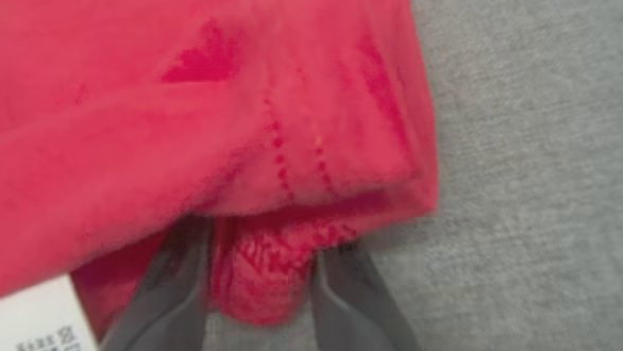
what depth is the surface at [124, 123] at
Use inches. Its depth is about 3.8 inches.
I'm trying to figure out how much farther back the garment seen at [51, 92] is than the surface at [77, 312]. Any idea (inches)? 1.9 inches farther.
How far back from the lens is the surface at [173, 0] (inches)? Its depth is about 5.4 inches.
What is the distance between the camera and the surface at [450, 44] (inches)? Estimated at 4.4 inches.
